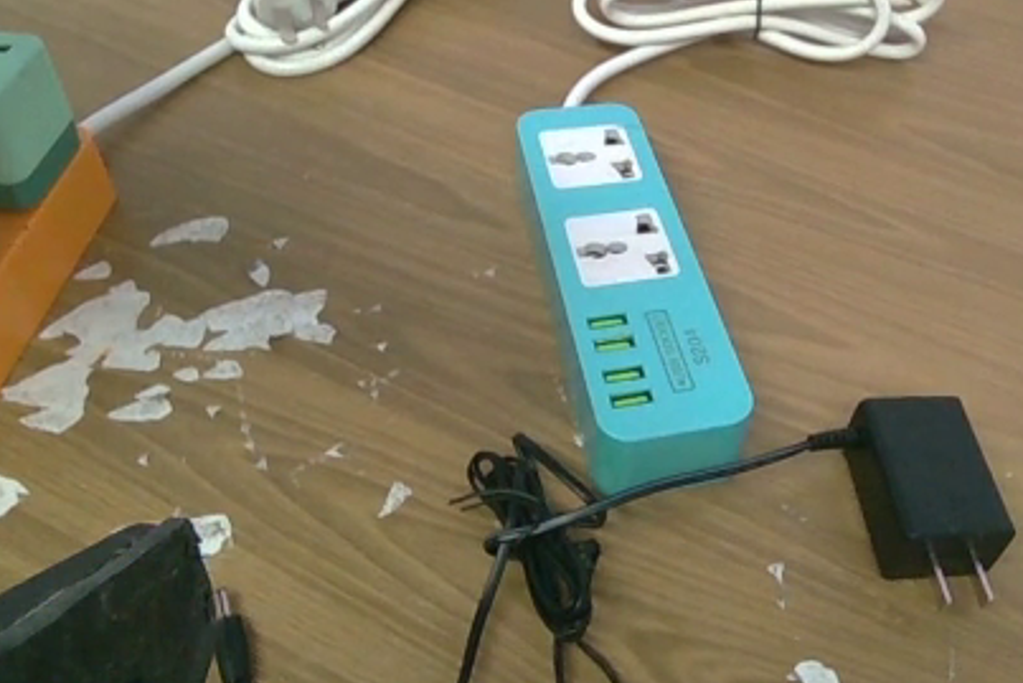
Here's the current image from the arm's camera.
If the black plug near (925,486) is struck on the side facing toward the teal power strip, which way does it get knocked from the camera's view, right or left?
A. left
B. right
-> B
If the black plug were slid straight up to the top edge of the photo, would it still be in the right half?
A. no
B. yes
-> B
